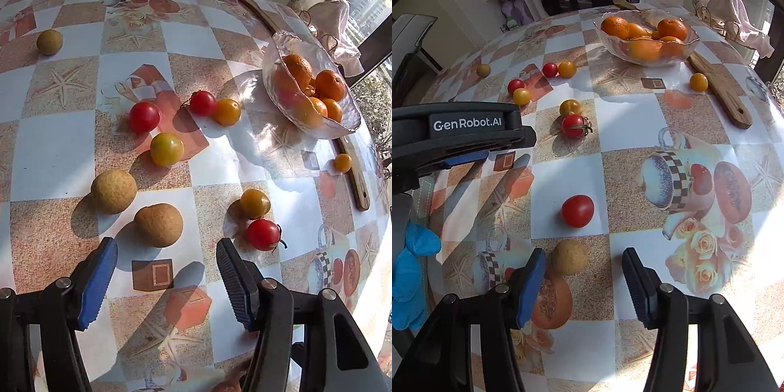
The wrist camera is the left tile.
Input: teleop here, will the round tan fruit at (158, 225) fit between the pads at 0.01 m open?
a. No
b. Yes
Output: a
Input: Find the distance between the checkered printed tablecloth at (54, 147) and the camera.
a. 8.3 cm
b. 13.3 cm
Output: b
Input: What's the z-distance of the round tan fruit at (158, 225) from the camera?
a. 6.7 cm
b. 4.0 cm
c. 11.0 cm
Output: c
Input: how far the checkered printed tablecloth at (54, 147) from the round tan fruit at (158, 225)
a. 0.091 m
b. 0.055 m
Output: a
